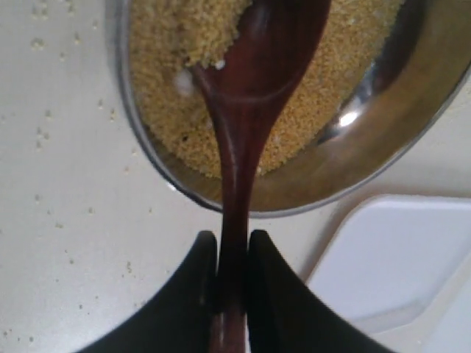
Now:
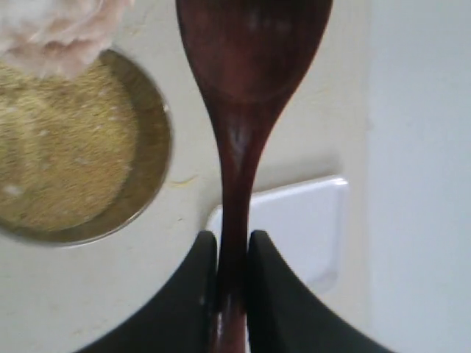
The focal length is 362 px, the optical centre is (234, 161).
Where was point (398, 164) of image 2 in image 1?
out of view
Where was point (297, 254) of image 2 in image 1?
[400, 277]
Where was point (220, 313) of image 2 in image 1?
moved
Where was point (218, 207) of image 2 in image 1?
[366, 197]
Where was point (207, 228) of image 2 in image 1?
[342, 220]
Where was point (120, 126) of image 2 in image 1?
[371, 29]
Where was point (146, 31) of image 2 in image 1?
out of view
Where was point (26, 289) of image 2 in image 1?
[108, 233]
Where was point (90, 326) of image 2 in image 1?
hidden
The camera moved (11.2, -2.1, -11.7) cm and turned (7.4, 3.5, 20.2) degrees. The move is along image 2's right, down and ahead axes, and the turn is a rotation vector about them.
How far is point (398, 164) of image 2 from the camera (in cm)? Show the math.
Same point in image 1: out of view, so can't triangulate
Depth ≈ 54.9 cm
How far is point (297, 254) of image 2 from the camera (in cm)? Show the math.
Same point in image 1: (400, 277)
Lens distortion: small
Corrected for the turn = (400, 277) rotated by (-7.4, -3.5, -20.2) degrees = (418, 263)
Parallax in x = 418 − 297 = 121 px
Pixels from centre = 418 − 234 = 184 px
Depth = (focal length × move right − pixels from centre × move ahead) / parallax = (362 × 11.2 − 184 × (-11.7)) / 121 = (4054.4 − (-2152.8)) / 121 = 6207.2 / 121 = 51.3 cm
